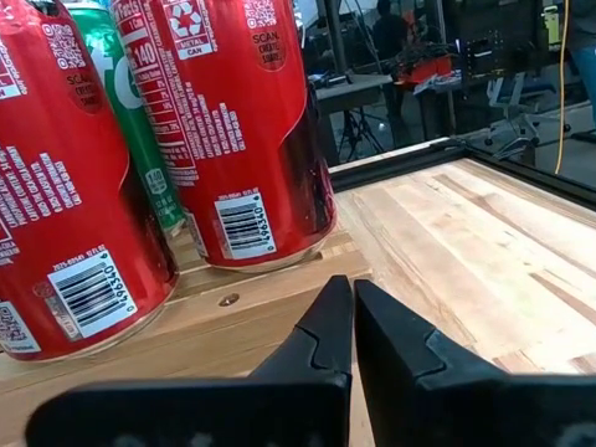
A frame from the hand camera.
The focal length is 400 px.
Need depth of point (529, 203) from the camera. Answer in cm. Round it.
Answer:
53 centimetres
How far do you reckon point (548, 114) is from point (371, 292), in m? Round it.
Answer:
4.14 metres
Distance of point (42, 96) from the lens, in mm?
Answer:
127 millimetres
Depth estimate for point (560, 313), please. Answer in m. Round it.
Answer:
0.33 metres
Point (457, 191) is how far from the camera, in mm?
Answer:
626 millimetres
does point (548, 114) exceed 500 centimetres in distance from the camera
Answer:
Nope
